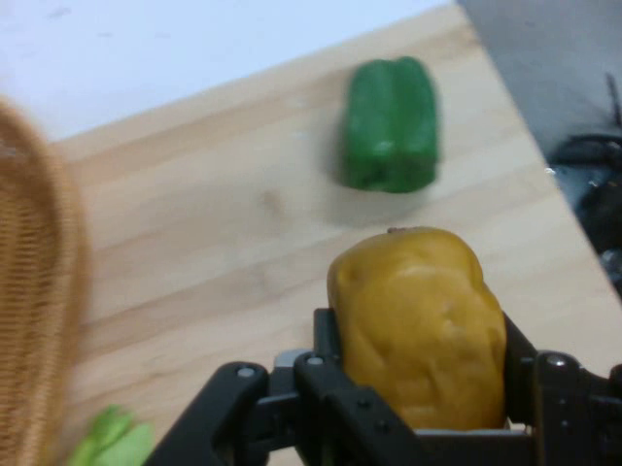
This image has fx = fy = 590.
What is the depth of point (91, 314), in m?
0.40
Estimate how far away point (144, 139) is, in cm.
43.2
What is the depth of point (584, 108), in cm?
103.4
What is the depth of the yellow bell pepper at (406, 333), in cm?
15.9
